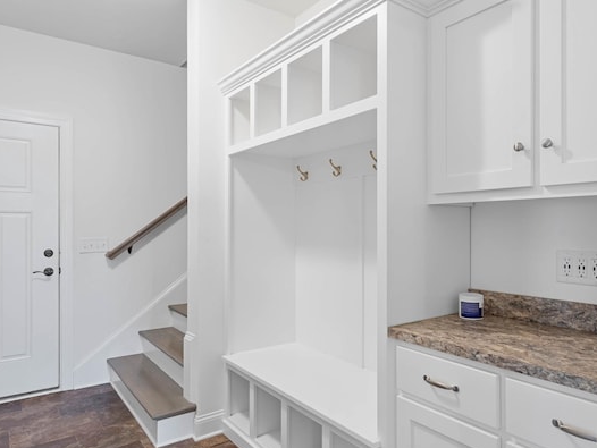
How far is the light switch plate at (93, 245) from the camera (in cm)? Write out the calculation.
Opposite edges: (77, 247), (109, 246)
True size ≈ 24.6 cm
Size in the image = √((109 - 77)² + (247 - 246)²) = 32 px
Focal length ≈ 420 px
Depth = focal length · true size / size in the image = 420 · 24.6 / 32 = 322.9 cm
